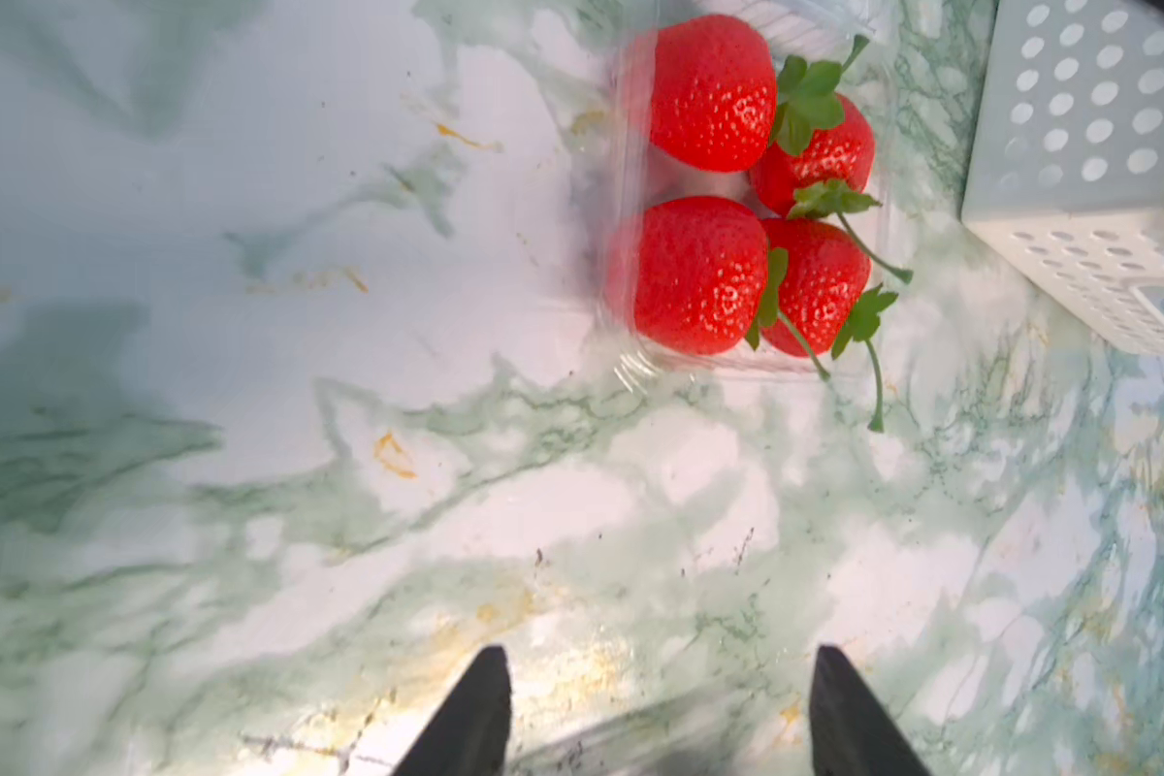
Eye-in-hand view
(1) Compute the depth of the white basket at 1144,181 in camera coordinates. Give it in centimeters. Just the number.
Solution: 23.1
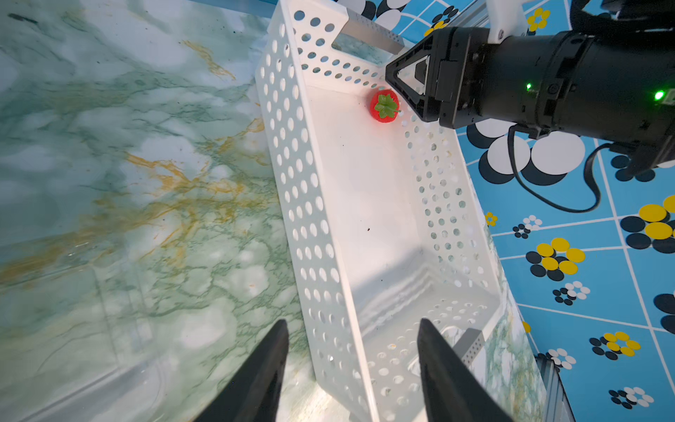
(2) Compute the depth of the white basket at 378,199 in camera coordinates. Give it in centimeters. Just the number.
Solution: 29.3
